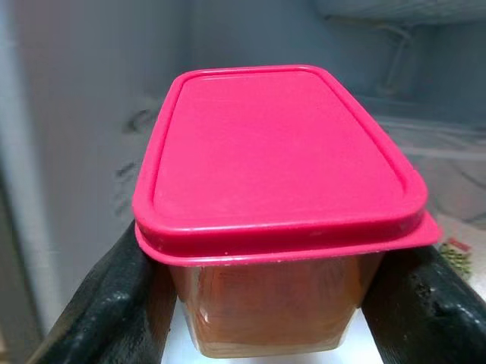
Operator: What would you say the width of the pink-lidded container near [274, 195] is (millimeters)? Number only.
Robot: 79
